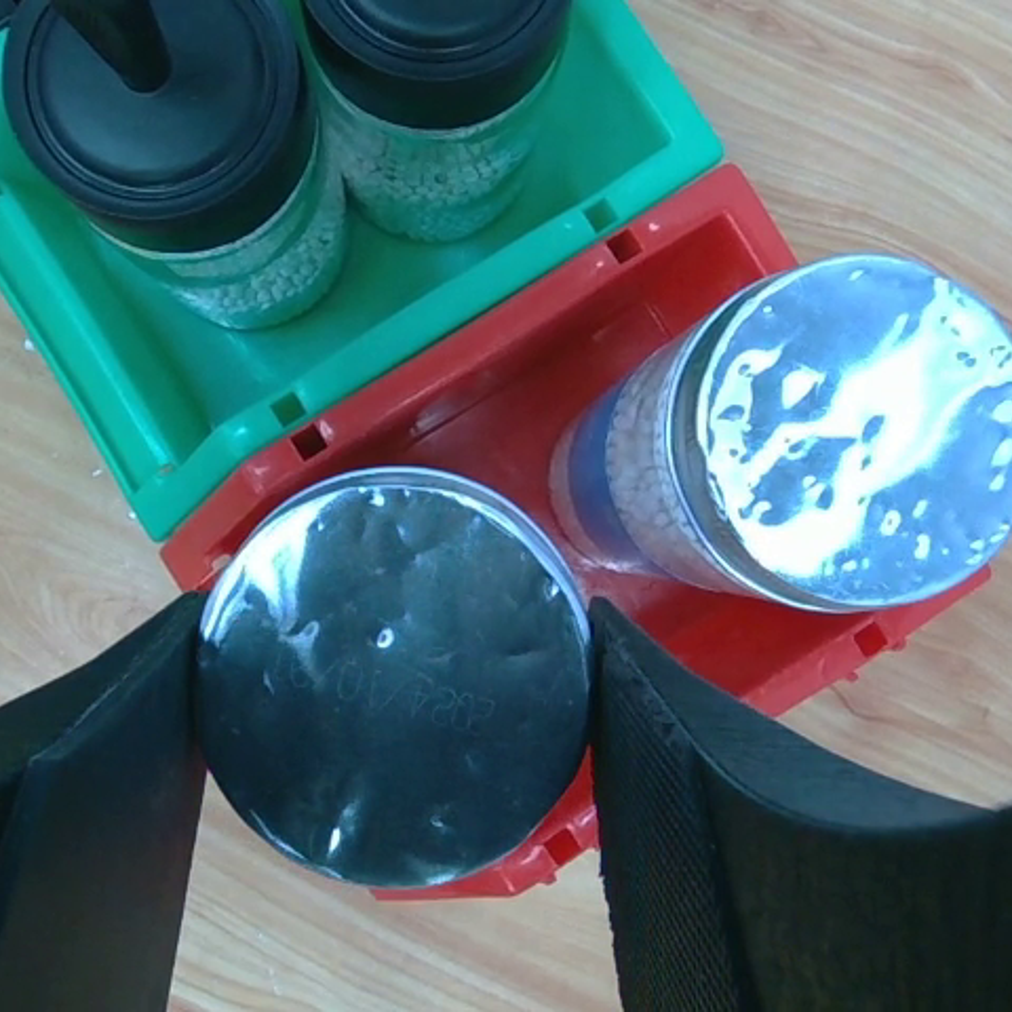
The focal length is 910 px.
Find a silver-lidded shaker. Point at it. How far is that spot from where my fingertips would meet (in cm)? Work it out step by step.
Where the fingertips would meet: pixel (398, 619), depth ≈ 14.9 cm
Silver-lidded shaker: pixel (800, 469), depth ≈ 14.1 cm
Forward = object depth − fingertip depth = 14.1 − 14.9 = -0.8 cm
Right of the fingertips ≈ 6.3 cm
Down from the fingertips ≈ -2.4 cm
Total distance = √(forward² + right² + down²) = √((-0.8)² + 6.3² + (-2.4)²) = 6.8 cm
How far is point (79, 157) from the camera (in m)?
0.186
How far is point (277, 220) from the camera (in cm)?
21.2
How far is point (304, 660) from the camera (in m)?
0.122
